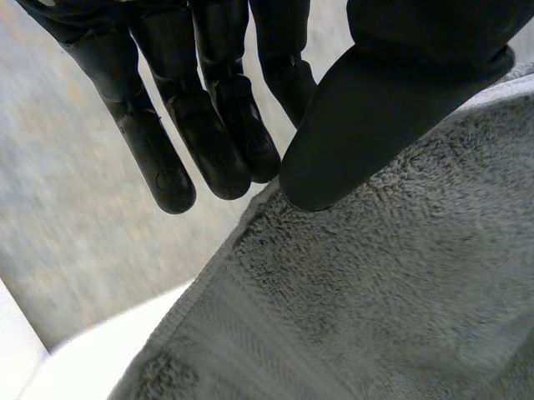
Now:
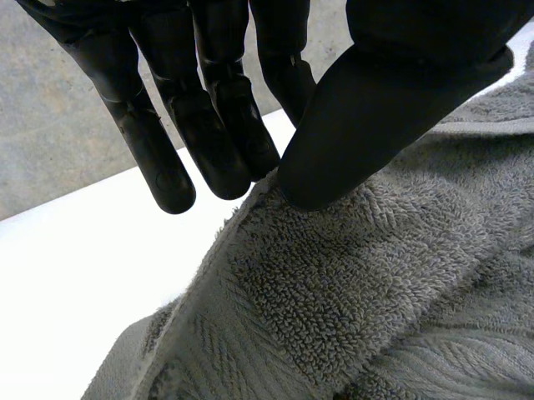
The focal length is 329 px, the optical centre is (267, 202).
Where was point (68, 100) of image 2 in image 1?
[147, 229]
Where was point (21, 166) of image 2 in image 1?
[107, 283]
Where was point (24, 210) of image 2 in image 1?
[105, 320]
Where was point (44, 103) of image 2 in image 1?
[129, 233]
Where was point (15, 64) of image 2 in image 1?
[112, 206]
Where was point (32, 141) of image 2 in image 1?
[117, 263]
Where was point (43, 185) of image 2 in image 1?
[122, 298]
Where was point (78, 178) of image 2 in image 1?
[150, 291]
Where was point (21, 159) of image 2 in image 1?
[107, 278]
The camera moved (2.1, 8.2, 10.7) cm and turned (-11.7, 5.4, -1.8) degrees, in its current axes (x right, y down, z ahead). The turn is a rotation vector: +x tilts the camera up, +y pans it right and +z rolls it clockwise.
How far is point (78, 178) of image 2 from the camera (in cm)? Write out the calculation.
Same point in image 1: (150, 291)
Lens distortion: small
Without the rotation = (150, 291) rotated by (11.7, -5.4, 1.8) degrees = (116, 220)
Disparity in y = 220 - 178 = 42 px
Pixels from centre = 220 - 202 = 18 px
Depth = (focal length × move down - pixels from centre × move ahead) / disparity = (329 × 8.2 - 18 × 10.7) / 42 = (2697.8 - 192.6) / 42 = 2505.2 / 42 = 59.6 cm
